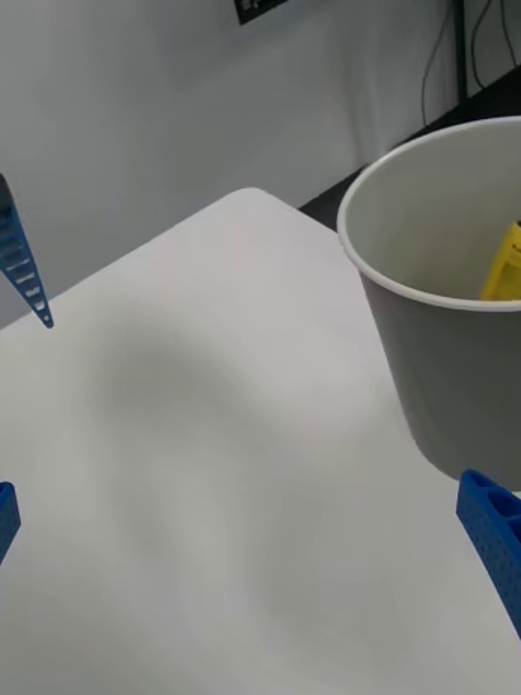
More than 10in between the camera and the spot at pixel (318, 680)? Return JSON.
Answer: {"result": true}
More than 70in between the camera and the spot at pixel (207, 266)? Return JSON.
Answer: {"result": false}
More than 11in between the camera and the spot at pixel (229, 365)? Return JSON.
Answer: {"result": true}
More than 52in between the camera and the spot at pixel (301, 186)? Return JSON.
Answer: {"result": true}
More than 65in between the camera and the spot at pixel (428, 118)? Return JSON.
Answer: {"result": true}
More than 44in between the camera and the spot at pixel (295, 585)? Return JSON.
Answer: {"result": false}
